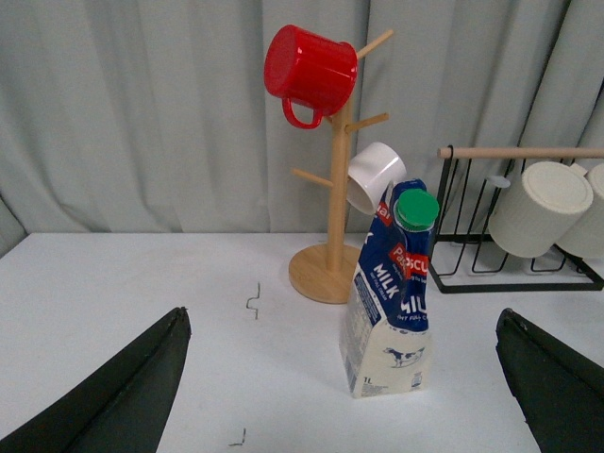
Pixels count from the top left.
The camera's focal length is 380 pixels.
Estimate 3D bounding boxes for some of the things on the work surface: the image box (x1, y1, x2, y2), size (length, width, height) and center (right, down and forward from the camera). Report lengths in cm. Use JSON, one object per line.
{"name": "milk carton", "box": [340, 179, 439, 397], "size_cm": [9.9, 6.1, 20.6], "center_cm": [7.0, 6.6, 33.2]}

